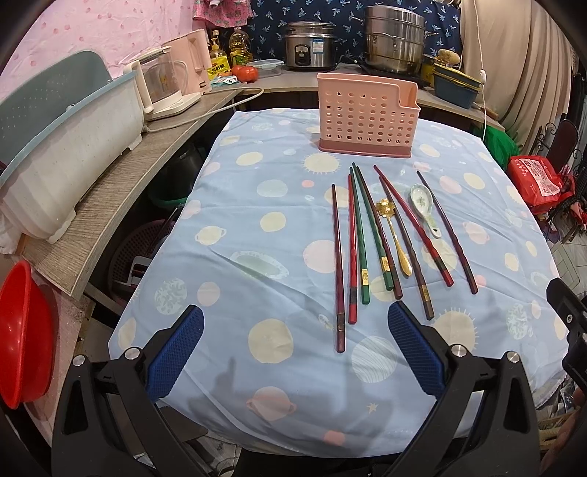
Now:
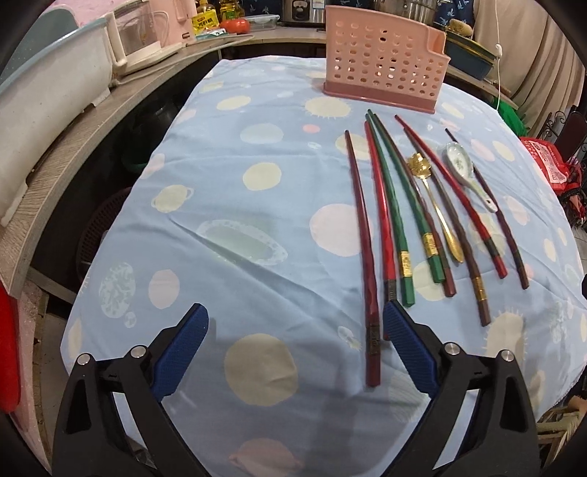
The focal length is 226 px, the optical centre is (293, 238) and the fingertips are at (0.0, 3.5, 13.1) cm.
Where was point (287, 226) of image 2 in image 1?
[289, 255]
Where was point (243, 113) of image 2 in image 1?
[257, 169]
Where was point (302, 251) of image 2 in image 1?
[298, 270]
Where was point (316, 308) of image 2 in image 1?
[305, 303]
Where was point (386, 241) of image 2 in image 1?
[352, 263]
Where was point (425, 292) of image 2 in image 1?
[379, 295]
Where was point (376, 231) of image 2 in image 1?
[347, 257]
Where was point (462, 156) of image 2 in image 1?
[425, 195]
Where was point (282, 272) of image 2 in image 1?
[285, 283]
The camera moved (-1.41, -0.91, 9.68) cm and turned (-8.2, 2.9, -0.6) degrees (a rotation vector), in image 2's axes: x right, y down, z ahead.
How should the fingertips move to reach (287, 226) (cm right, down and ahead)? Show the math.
Match in image 1: (289, 255)
Lens distortion: small
Without the rotation = (289, 255) rotated by (8.2, -2.9, 0.6) degrees = (278, 222)
Shift in x = 278 - 287 = -9 px, too small to triangulate
Estimated depth ≈ 16.7 cm
Right of the camera = (x - centre x) · depth / focal length = (287 - 293) · 16.7 / 226 = -0.4 cm
Down from the camera = (y - centre y) · depth / focal length = (226 - 238) · 16.7 / 226 = -0.9 cm
From the fingertips = (right, down, depth) - fingertips = (-0.4, -0.9, 16.7) - (0.0, 3.5, 13.1) = (-0.4, -4.4, 3.6) cm
If I closed now, would that point be between the fingertips? no
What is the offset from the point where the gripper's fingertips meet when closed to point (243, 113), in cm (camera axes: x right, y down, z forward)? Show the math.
Match in image 1: (257, 169)
Lens distortion: too large to triangulate
Estimated depth ≈ 26.1 cm
Right of the camera ≈ -6.7 cm
Down from the camera ≈ -16.5 cm
From the fingertips = (right, down, depth) - fingertips = (-6.7, -16.5, 26.1) - (0.0, 3.5, 13.1) = (-6.7, -20.0, 13.0) cm
If I closed now, would that point be between the fingertips? no
